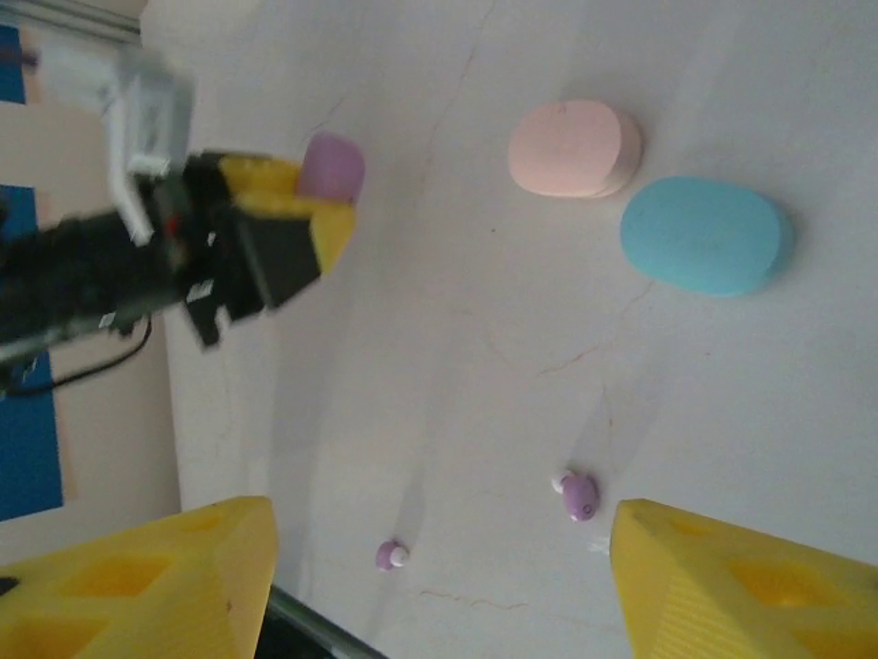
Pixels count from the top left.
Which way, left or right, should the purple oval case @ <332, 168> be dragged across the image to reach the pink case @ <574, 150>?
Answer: right
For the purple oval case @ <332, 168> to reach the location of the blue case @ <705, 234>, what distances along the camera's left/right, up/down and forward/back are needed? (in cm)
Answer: 15.4 cm right, then 5.2 cm down, then 9.4 cm back
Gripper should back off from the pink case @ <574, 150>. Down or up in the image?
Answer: down
